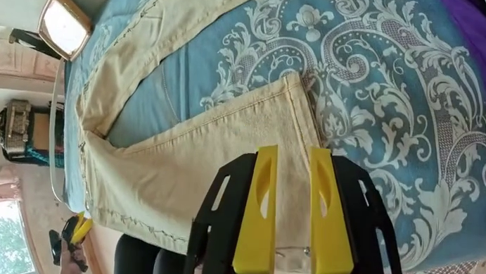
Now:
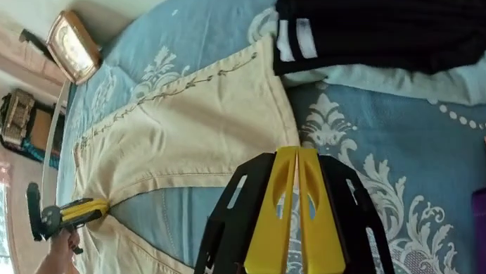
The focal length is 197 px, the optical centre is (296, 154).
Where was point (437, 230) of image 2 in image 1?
[404, 4]
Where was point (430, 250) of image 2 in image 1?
[403, 18]
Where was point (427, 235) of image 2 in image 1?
[395, 8]
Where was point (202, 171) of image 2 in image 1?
[197, 27]
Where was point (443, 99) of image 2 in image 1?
out of view
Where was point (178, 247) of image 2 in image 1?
[176, 103]
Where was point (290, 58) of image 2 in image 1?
out of view
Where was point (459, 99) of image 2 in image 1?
out of view
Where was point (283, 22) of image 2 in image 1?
out of view
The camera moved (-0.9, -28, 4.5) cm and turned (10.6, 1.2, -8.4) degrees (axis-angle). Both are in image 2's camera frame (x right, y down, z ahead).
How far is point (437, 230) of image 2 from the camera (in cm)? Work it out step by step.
Match in image 1: (404, 4)
Lens distortion: too large to triangulate
Estimated depth: about 23.6 cm
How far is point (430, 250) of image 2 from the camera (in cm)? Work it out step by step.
Match in image 1: (403, 18)
Lens distortion: too large to triangulate
Estimated depth: about 23.4 cm
